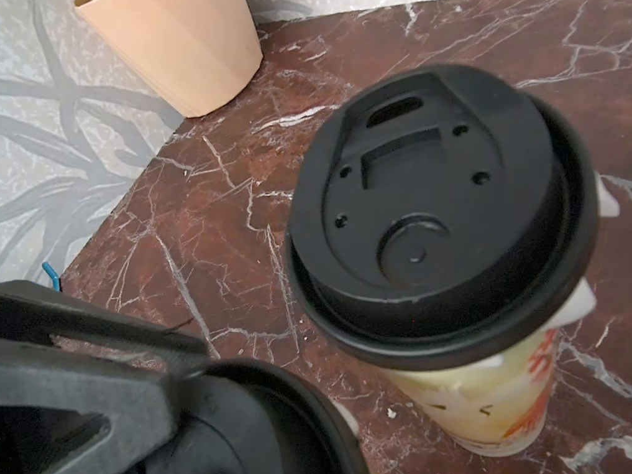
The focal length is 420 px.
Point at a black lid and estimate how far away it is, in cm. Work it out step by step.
Position in the image: (440, 233)
Opposite edges: (367, 360), (511, 87)
Size in pixels = √((511 - 367)² + (360 - 87)²) = 309 px
Physical size ≈ 7.7 cm
Distance = focal length × physical size / size in pixels = 420 × 7.7 / 309 = 10.5 cm
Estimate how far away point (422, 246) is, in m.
0.107
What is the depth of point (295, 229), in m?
0.126
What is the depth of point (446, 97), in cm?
12.1
